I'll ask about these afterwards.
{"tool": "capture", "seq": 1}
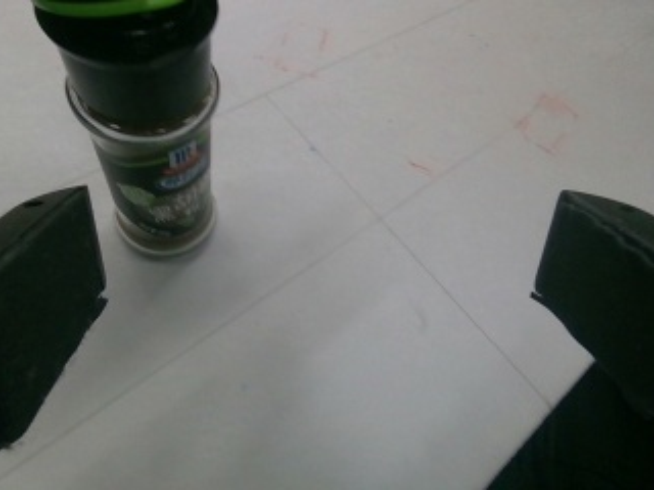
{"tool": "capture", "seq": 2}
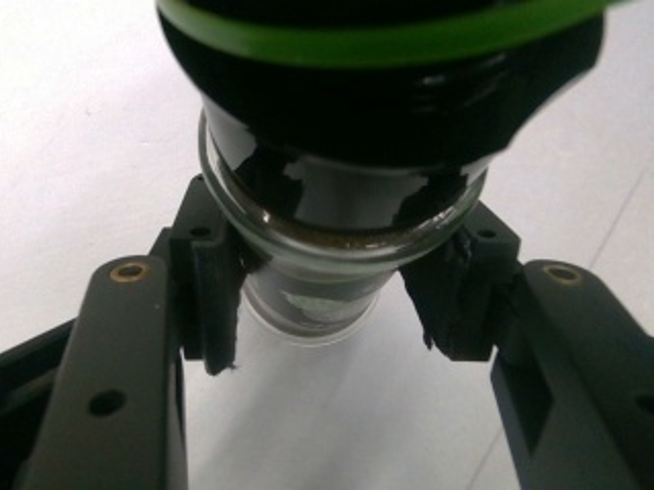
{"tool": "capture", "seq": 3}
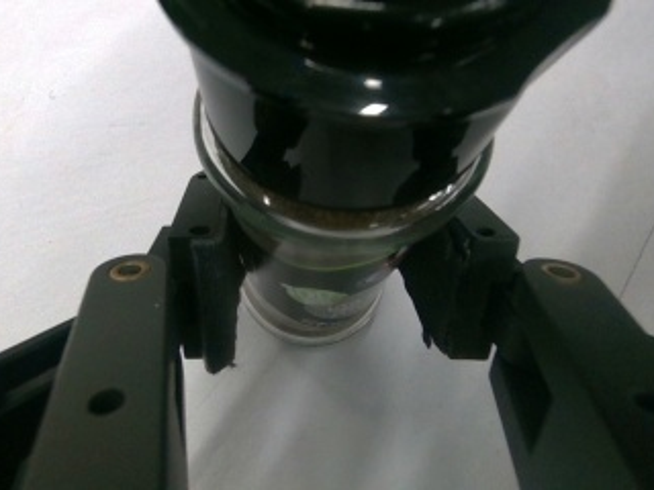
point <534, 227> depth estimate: 14.7 centimeters
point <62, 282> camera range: 12.7 centimeters
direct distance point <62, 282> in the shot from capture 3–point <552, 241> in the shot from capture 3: 15.2 centimeters
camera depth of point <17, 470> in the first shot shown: 13.3 centimeters
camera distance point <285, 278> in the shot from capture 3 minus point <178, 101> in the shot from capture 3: -8.4 centimeters
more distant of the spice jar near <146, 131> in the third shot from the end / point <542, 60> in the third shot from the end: point <542, 60> in the third shot from the end
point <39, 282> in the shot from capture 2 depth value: 14.7 centimeters
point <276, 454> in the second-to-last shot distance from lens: 13.7 centimeters
